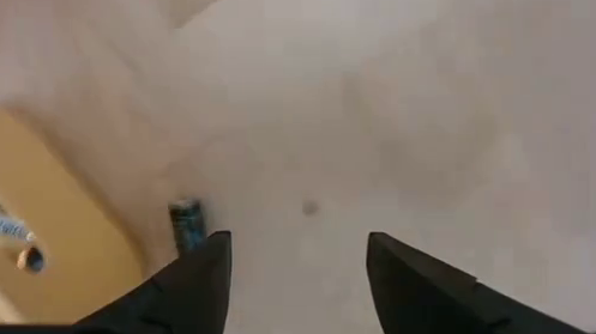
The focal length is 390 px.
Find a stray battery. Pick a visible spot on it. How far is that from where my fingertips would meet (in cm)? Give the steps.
Where the fingertips would meet: at (304, 243), depth ≈ 10.9 cm
Stray battery: at (186, 224), depth ≈ 16.9 cm
Forward = object depth - fingertip depth = 16.9 - 10.9 = 6.0 cm
Right of the fingertips ≈ -4.6 cm
Down from the fingertips ≈ 0.2 cm
Straight-line distance = sqrt(forward^2 + right^2 + down^2) = sqrt(6.0^2 + (-4.6)^2 + 0.2^2) = 7.6 cm
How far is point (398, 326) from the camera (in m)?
0.087
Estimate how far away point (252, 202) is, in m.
0.169
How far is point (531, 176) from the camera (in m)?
0.147
